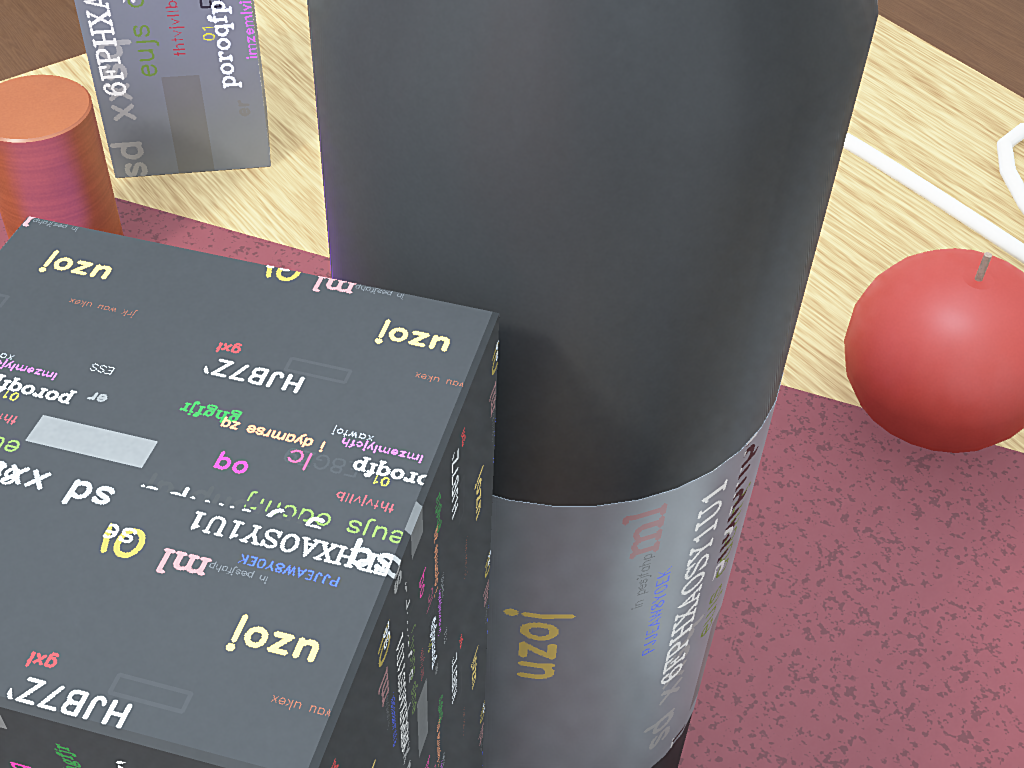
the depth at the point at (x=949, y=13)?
approx. 226.7 centimetres

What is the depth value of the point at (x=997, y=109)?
approx. 59.6 centimetres

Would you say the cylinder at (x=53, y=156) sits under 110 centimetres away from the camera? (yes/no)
yes

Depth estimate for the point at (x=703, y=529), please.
approx. 24.6 centimetres

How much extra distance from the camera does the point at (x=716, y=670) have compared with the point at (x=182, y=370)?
approx. 20.9 centimetres

